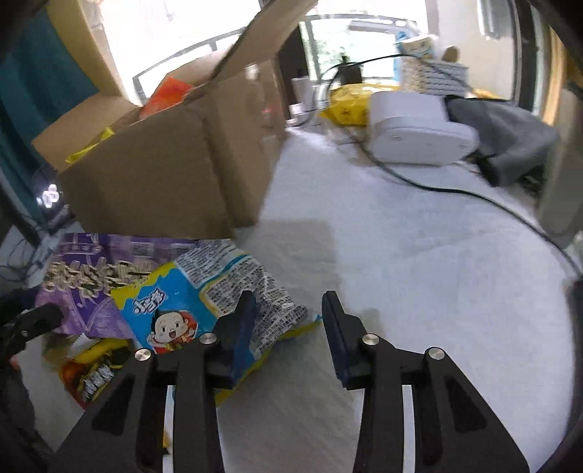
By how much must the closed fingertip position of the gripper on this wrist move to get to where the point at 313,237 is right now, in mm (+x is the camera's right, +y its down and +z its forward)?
(19, -37, 57)

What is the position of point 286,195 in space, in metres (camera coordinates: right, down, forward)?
(-0.002, -0.044, 0.230)

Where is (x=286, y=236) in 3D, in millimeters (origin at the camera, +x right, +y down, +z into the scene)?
(-2, -1, 193)

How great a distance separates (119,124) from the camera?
27.2 cm

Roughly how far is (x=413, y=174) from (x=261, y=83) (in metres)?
0.199

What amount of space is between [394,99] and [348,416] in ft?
0.858

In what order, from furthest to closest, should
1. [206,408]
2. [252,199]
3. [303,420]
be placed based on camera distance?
[252,199] > [303,420] > [206,408]

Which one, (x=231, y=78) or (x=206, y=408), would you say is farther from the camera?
(x=231, y=78)

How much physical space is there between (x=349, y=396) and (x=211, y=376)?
0.087 meters

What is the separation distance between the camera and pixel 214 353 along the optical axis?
7.1cm

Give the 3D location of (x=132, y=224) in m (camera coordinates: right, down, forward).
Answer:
(-0.163, -0.014, 0.193)

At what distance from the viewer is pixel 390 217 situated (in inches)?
7.10

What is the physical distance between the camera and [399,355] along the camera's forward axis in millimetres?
68

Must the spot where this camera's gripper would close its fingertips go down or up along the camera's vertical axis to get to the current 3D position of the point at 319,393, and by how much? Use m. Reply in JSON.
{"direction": "down", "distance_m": 0.055}

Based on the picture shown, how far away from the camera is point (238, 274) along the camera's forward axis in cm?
13.6

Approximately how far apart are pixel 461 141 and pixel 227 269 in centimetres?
20.9

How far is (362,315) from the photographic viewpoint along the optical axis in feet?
0.440

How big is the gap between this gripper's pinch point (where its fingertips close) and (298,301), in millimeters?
24

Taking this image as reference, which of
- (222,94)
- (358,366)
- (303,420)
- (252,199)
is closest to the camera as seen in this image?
(358,366)

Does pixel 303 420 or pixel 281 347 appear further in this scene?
pixel 281 347

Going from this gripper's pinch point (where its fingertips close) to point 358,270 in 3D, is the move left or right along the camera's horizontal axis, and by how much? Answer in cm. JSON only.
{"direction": "right", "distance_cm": 4.9}

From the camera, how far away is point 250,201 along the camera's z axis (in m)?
0.189

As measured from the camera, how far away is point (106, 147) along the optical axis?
0.440ft

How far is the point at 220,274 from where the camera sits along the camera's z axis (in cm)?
13.5

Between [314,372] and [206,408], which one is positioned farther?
[314,372]

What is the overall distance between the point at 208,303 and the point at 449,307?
0.508 ft

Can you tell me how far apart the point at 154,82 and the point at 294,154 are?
1.988 m
